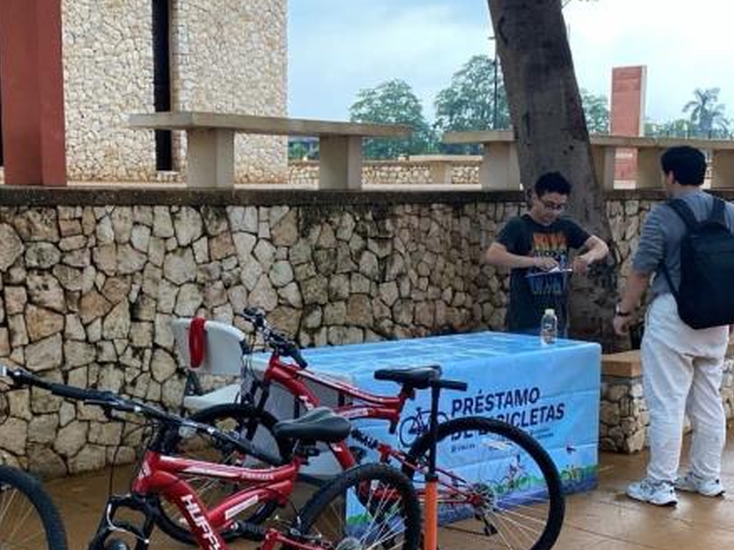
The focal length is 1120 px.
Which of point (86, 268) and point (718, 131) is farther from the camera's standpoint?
point (718, 131)

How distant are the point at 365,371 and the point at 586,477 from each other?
5.18 feet

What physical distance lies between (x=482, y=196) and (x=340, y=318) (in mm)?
1665

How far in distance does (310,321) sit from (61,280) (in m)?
1.84

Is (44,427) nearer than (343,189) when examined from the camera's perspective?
Yes

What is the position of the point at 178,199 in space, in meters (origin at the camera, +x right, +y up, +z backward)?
(-1.08, 0.43, -6.37)

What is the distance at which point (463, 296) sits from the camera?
826 centimetres

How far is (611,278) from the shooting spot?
732 cm

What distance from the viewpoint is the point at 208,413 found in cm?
463

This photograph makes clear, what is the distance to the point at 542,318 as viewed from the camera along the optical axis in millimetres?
6203

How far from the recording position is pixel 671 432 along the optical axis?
536 centimetres

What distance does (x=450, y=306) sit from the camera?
8.17 metres

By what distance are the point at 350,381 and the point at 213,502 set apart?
108cm

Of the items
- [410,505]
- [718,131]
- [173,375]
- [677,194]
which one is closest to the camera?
[410,505]

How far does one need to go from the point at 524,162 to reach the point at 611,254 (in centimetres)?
83

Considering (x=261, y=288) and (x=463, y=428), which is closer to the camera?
(x=463, y=428)

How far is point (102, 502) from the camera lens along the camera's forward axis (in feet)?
18.1

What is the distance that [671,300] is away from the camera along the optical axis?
532cm

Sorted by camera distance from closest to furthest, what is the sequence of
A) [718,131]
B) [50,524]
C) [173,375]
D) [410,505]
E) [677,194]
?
[50,524] → [410,505] → [677,194] → [173,375] → [718,131]

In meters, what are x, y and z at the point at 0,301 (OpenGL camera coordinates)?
(-1.86, -0.14, -5.62)

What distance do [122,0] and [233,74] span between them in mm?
2175

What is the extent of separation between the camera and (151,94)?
51.0ft

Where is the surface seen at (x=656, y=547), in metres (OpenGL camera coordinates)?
(1.24, -1.17, -4.87)
